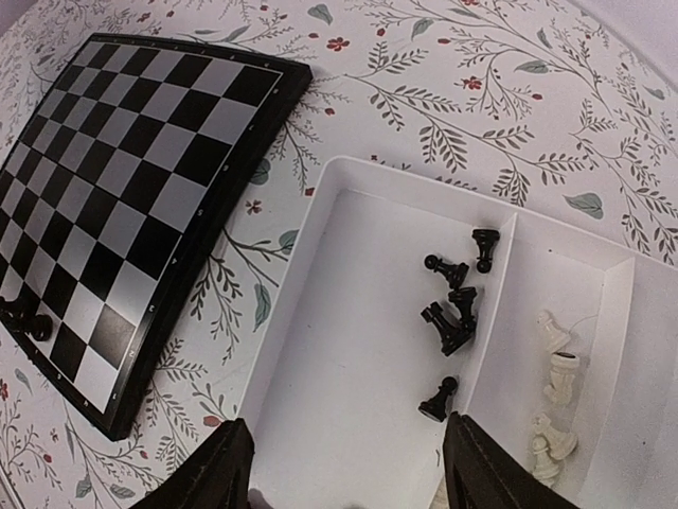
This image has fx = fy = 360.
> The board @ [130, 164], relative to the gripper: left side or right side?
left
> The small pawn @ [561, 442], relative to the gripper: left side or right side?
right
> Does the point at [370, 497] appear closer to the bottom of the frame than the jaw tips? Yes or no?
Yes.
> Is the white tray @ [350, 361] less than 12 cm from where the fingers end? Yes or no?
Yes.
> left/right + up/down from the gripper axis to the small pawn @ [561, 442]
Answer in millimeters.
right 120 / down 73
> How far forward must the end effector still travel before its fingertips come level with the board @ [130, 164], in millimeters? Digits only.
164
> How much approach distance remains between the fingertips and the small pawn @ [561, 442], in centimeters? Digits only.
3.2
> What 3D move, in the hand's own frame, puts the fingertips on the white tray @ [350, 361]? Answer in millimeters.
right 4 / down 47 / forward 85
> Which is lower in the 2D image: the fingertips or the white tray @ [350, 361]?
The fingertips.
